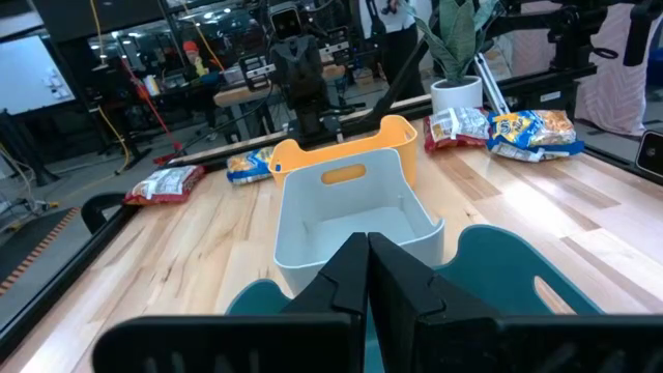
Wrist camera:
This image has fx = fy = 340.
Question: Depth estimate for the spot at (114,223), please. Measure in metres. Answer in JSON.
Answer: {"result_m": 0.60}

Question: Which one is more in the foreground, the spot at (20,34) or the spot at (608,336)? Answer in JSON.
Answer: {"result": "spot at (608,336)"}

Question: closest to cam between the spot at (174,32) and the spot at (45,258)? Answer in JSON.
Answer: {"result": "spot at (45,258)"}

Question: If I'm looking through this camera, how far away is the spot at (71,52) in metres? Answer in JSON.
Answer: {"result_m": 4.07}

